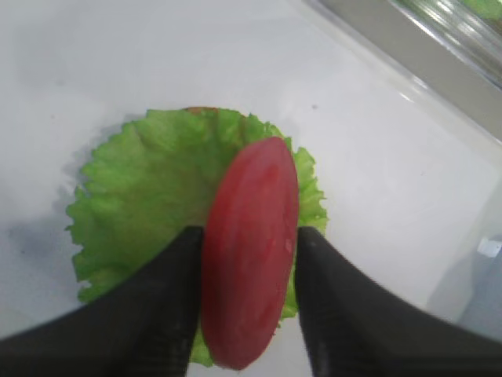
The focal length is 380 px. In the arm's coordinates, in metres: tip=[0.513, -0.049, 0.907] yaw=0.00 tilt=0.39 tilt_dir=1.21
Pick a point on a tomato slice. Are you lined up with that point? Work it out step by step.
Tomato slice: pixel (249, 239)
Going straight down, the gripper lands at: (251, 255)
Offset right in the picture ≈ -0.002 m
Offset up in the picture ≈ 0.008 m
Picture right, in the arm's axes = (cos(yaw), sin(yaw)) = (cos(0.00), sin(0.00)) = (1.000, 0.000)
Picture up, in the arm's axes = (-sin(yaw), cos(yaw)) = (0.000, 1.000)
Move = offset right × picture right + offset up × picture up = -0.002 × (1.000, 0.000) + 0.008 × (0.000, 1.000) = (-0.002, 0.008) m
Goal = tip + move = (0.513, -0.049) + (-0.002, 0.008) = (0.511, -0.041) m
Distance to move = √((-0.002)² + 0.008²) = 0.008 m
Lined up (within 0.02 m)? 0.008 < 0.02, so yes
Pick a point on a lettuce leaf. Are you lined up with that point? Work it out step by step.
Lettuce leaf: pixel (154, 177)
Going straight down, the gripper lands at: (251, 255)
Offset right in the picture ≈ -0.036 m
Offset up in the picture ≈ 0.024 m
Picture right, in the arm's axes = (cos(yaw), sin(yaw)) = (cos(0.00), sin(0.00)) = (1.000, 0.000)
Picture up, in the arm's axes = (-sin(yaw), cos(yaw)) = (0.000, 1.000)
Move = offset right × picture right + offset up × picture up = -0.036 × (1.000, 0.000) + 0.024 × (0.000, 1.000) = (-0.036, 0.024) m
Goal = tip + move = (0.513, -0.049) + (-0.036, 0.024) = (0.477, -0.025) m
Distance to move = √((-0.036)² + 0.024²) = 0.043 m
Lined up (within 0.02 m)? 0.043 ≥ 0.02, so no
